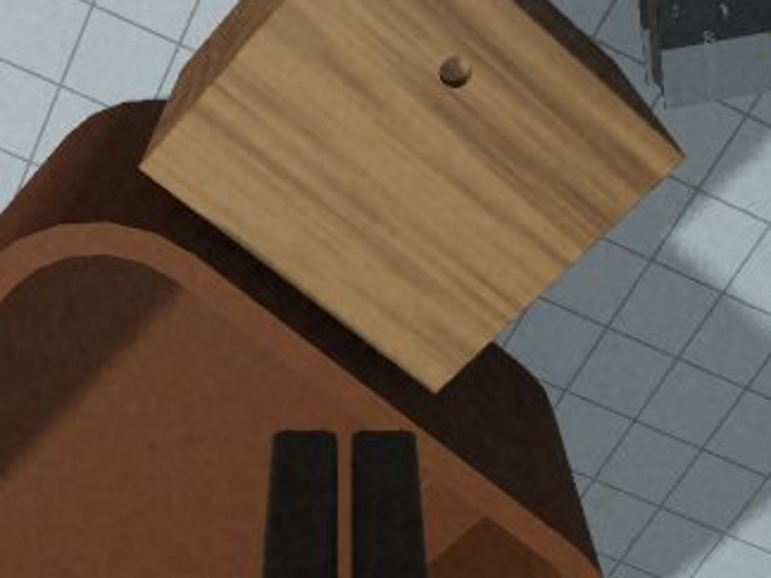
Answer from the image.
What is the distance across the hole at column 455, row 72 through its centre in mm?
7
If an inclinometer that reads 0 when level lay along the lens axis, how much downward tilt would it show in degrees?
62
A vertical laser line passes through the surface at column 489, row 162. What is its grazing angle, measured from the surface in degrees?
90
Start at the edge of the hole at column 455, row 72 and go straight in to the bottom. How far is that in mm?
5
